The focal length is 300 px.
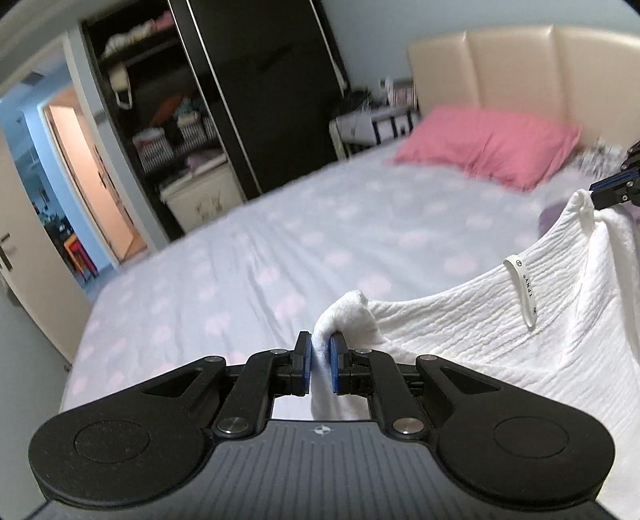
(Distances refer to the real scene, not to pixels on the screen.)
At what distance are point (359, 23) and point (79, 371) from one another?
2440 mm

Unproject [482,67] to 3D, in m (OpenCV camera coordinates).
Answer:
(0.725, -0.911, 0.981)

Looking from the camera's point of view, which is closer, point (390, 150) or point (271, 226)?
point (271, 226)

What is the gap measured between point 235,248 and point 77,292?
180.8 cm

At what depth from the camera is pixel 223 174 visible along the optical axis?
2.094 m

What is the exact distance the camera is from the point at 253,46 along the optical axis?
5.545ft

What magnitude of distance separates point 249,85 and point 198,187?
855mm

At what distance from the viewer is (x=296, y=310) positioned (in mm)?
582

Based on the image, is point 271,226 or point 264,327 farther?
point 271,226

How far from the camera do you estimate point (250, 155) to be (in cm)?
204.1

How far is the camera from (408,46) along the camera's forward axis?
1277mm

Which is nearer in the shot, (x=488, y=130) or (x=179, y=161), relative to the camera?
(x=488, y=130)

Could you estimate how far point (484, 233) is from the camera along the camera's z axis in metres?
0.602

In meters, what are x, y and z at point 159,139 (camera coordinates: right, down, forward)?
(-1.224, -0.970, 1.849)

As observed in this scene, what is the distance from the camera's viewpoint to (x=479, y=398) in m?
0.065

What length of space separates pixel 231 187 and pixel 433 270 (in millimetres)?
1955

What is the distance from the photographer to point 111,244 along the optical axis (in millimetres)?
2778

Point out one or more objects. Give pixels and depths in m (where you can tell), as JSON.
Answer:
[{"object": "bed", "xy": [280, 240], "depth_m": 0.862}, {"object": "cream headboard", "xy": [520, 68], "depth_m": 0.813}, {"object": "white label", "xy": [524, 292]}, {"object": "dark wardrobe", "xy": [260, 80], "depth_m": 1.832}, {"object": "pink pillow", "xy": [488, 146], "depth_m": 0.829}]
